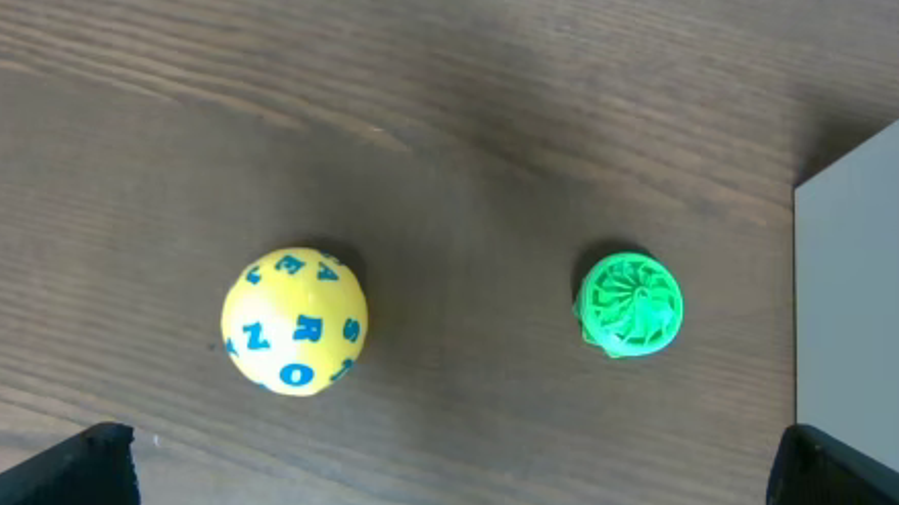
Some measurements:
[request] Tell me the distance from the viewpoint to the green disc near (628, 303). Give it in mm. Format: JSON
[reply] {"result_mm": 326}
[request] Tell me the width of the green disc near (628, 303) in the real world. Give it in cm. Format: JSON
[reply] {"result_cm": 5.1}
